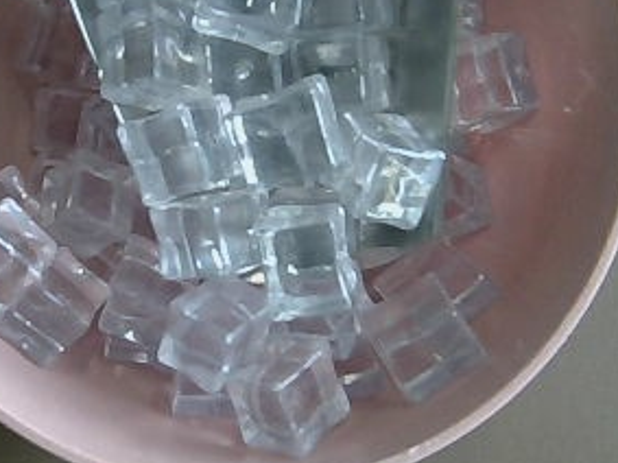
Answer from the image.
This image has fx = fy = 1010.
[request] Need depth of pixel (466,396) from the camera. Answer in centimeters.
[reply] About 25.8 centimeters
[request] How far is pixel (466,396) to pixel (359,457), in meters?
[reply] About 0.031 meters
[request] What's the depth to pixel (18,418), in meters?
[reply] About 0.232 meters
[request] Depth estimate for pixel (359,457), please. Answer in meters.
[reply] About 0.250 meters
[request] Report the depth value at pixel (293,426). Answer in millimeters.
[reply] About 257 millimeters
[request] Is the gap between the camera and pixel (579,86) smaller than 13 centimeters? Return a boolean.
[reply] False
